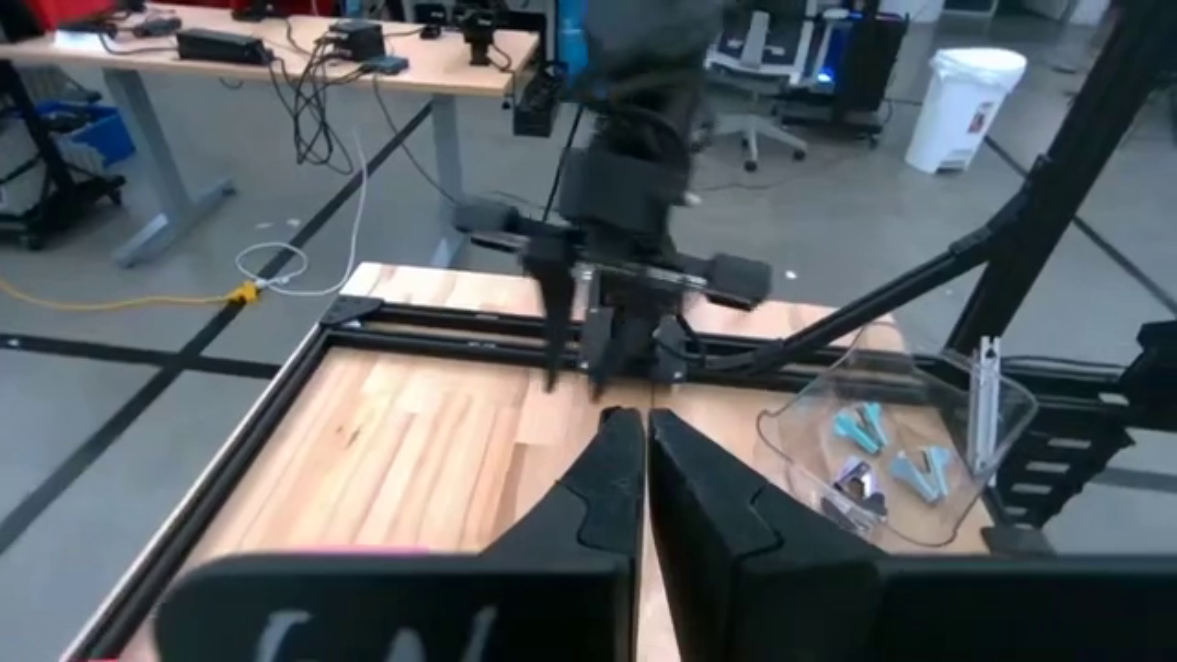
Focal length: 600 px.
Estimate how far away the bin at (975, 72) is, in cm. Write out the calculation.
Real span: about 66.1 cm
Opposite edges: (949, 170), (982, 48)
Span in pixels = sqrt((982 - 949)^2 + (170 - 48)^2) = 126 px
Distance from the camera = focal length * real span / span in pixels = 600 * 66.1 / 126 = 314.8 cm
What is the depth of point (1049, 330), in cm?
227.8
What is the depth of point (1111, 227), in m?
2.989
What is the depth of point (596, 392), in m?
0.660
